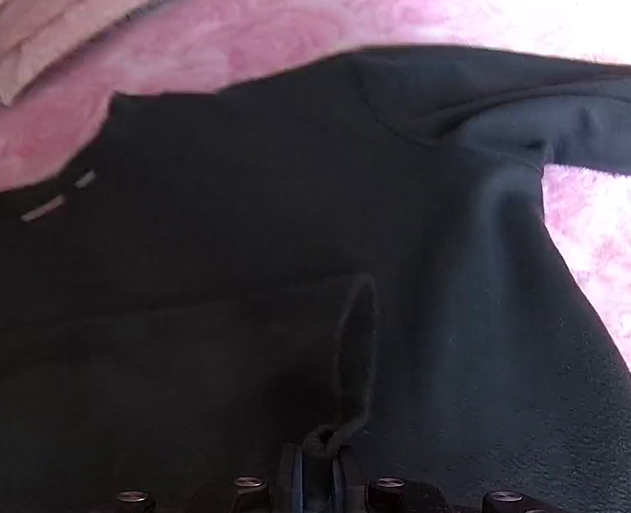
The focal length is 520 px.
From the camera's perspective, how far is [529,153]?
0.713 feet

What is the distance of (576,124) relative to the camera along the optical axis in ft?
0.71

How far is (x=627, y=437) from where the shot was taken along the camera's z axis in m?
0.13

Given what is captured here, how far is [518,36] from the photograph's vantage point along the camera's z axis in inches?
10.47

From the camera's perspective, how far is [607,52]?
9.48 inches

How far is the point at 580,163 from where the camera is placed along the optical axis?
8.47 inches

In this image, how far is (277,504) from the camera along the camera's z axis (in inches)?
3.71
